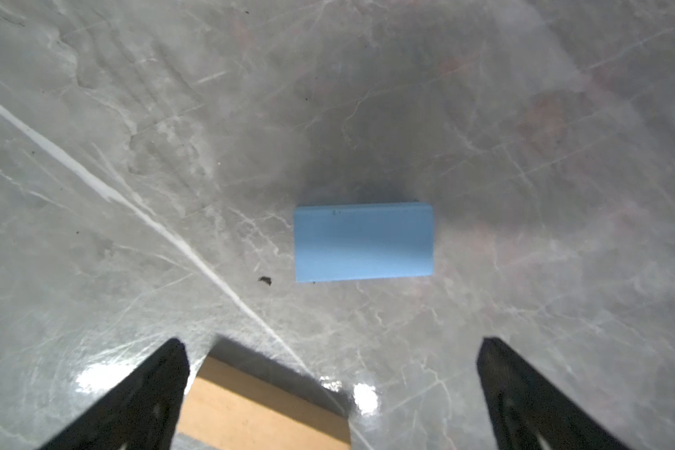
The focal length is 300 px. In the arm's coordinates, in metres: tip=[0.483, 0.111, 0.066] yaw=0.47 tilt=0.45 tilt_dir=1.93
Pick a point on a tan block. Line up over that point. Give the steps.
Tan block: at (264, 415)
Going straight down, the gripper lands at: (320, 299)
Error right in the image ≈ -0.025 m
Error up in the image ≈ -0.045 m
Image right, in the arm's axes = (cos(yaw), sin(yaw)) = (cos(0.47), sin(0.47)) = (0.892, 0.453)
Image up, in the arm's axes = (-sin(yaw), cos(yaw)) = (-0.453, 0.892)
Move = error right × image right + error up × image up = -0.025 × (0.892, 0.453) + (-0.045) × (-0.453, 0.892) = (-0.002, -0.051) m
Goal = tip + move = (0.483, 0.111) + (-0.002, -0.051) = (0.481, 0.060) m
Distance to move = √((-0.002)² + (-0.051)²) = 0.051 m
Lined up before moving (within 0.02 m)? 0.051 ≥ 0.02, so no
